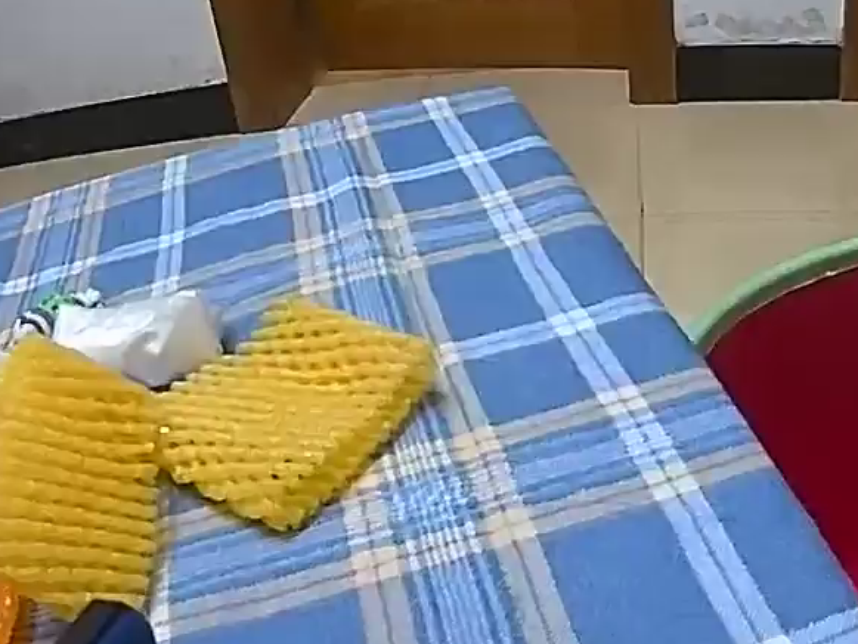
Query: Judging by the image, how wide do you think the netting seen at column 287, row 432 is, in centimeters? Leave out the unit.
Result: 8.4
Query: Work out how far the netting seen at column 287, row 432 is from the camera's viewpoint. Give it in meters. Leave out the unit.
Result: 0.269
